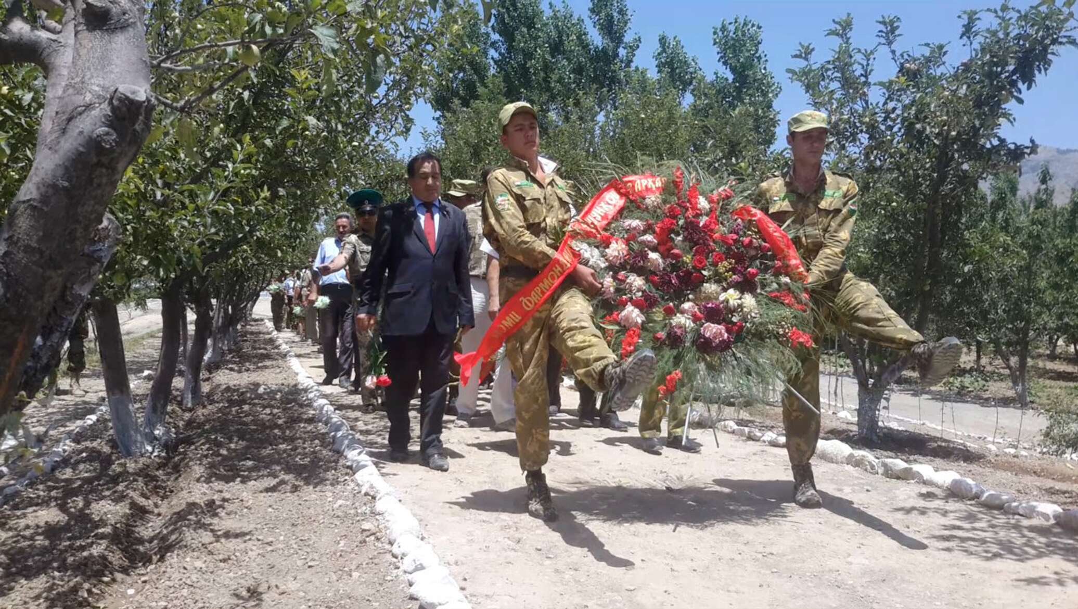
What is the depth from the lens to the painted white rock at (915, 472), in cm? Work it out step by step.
Edge pixels: (899, 472), (934, 472)
Real size across the line of sight ~ 25.8 cm
Apparent size = 934 - 899 = 35 px
Focal length ~ 920 px
Distance from the camera = focal length * real size / apparent size = 920 * 25.8 / 35 = 678.2 cm
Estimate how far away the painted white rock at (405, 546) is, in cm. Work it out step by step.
Edge pixels: (393, 555), (420, 539)
Real size across the line of sight ~ 15.5 cm
Apparent size = sqrt((420 - 393)**2 + (555 - 539)**2) = 31 px
Distance from the camera = focal length * real size / apparent size = 920 * 15.5 / 31 = 460.0 cm
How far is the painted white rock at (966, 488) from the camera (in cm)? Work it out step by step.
Edge pixels: (951, 481), (980, 497)
Real size across the line of sight ~ 22.7 cm
Apparent size = sqrt((980 - 951)**2 + (497 - 481)**2) = 33 px
Distance from the camera = focal length * real size / apparent size = 920 * 22.7 / 33 = 632.8 cm
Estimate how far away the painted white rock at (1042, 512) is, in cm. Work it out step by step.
Edge pixels: (1018, 505), (1058, 514)
Real size across the line of sight ~ 25.3 cm
Apparent size = sqrt((1058 - 1018)**2 + (514 - 505)**2) = 41 px
Distance from the camera = focal length * real size / apparent size = 920 * 25.3 / 41 = 567.7 cm
